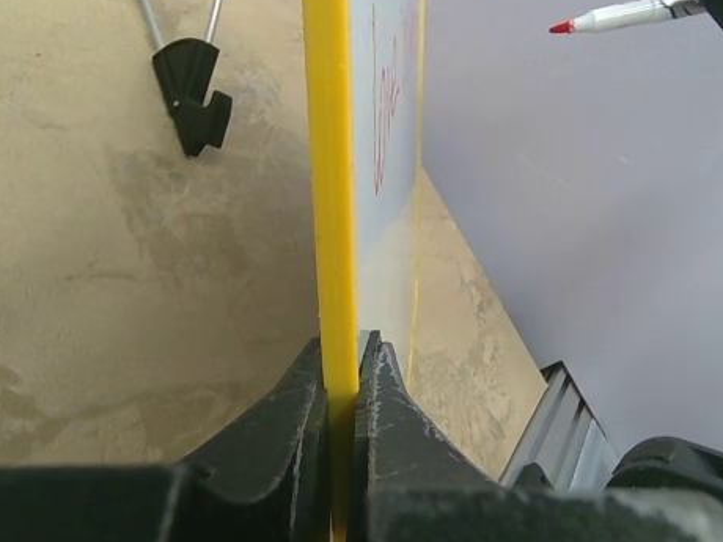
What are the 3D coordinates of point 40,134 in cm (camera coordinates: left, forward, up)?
(14.8, 28.4, 6.3)

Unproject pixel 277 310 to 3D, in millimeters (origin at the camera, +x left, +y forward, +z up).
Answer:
(48, 355, -22)

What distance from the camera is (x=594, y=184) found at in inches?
23.94

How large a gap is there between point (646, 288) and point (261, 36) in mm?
440

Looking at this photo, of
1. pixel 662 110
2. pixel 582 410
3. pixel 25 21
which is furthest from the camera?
pixel 582 410

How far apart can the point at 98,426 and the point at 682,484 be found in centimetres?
29.8

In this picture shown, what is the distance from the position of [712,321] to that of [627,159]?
0.181 meters

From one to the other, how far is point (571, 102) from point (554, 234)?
135mm

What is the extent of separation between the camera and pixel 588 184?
610 millimetres

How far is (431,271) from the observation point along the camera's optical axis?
537 millimetres

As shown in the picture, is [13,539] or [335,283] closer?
[13,539]

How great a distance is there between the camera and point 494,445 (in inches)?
18.92

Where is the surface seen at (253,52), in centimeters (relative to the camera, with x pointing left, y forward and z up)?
(8.3, 47.5, 17.0)

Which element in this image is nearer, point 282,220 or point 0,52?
point 0,52

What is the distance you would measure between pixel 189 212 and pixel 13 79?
10.2 cm

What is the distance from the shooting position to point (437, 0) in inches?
24.86

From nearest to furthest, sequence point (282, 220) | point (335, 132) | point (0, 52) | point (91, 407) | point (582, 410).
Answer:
point (335, 132), point (91, 407), point (0, 52), point (282, 220), point (582, 410)

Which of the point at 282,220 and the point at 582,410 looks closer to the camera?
the point at 282,220

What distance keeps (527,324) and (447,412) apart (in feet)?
0.852

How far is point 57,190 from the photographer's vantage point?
0.909 ft

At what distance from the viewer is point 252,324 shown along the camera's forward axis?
334 mm

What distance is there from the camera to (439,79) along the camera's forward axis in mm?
650

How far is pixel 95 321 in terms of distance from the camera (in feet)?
0.855
